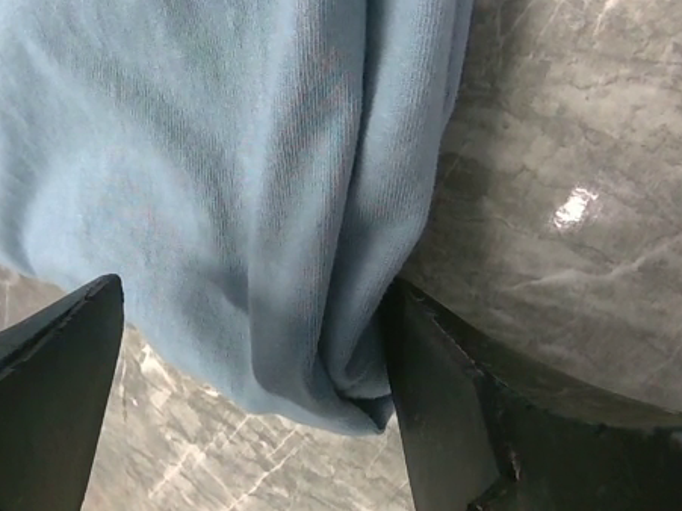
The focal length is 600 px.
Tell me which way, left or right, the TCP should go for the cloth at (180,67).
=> Left
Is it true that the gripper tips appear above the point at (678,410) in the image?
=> Yes
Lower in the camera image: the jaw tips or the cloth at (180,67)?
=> The jaw tips
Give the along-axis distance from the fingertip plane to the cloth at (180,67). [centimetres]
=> About 4.3 centimeters
